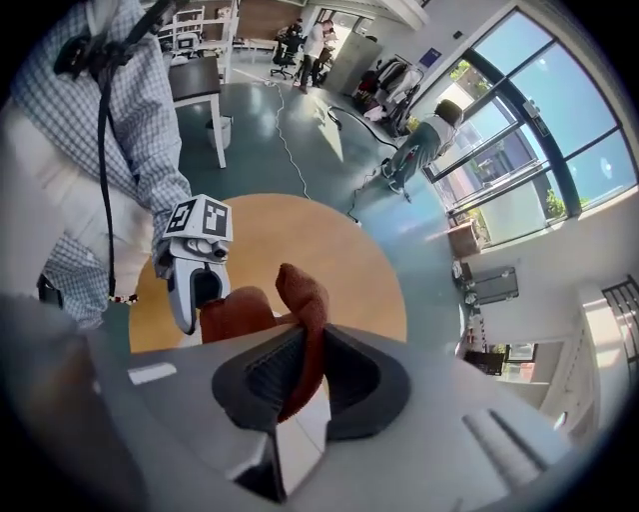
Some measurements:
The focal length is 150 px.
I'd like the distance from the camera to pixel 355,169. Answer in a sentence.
The depth of pixel 355,169 is 71.8 inches.

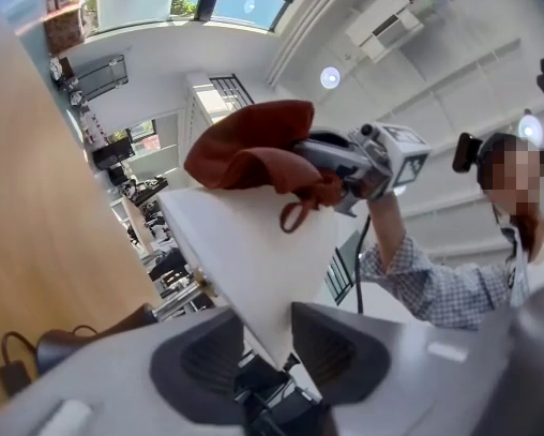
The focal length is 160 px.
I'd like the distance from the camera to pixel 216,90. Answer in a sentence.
The depth of pixel 216,90 is 110.4 inches.

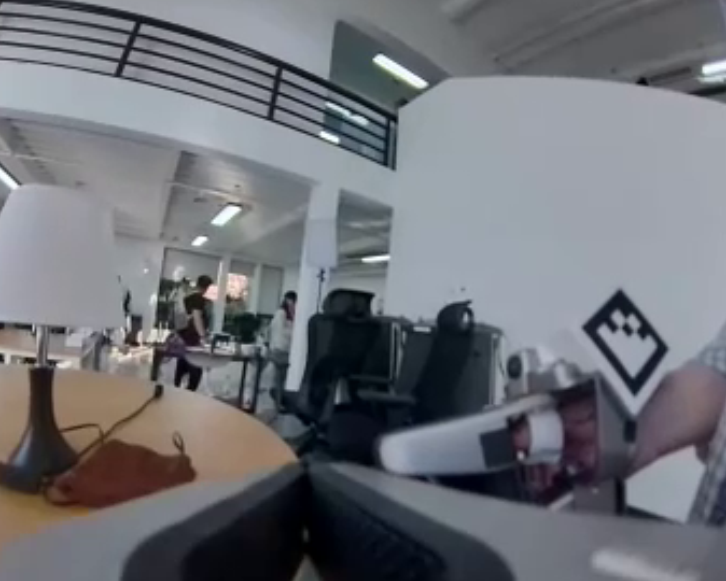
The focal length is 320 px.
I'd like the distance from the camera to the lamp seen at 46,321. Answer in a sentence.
The depth of the lamp seen at 46,321 is 8.9 inches.

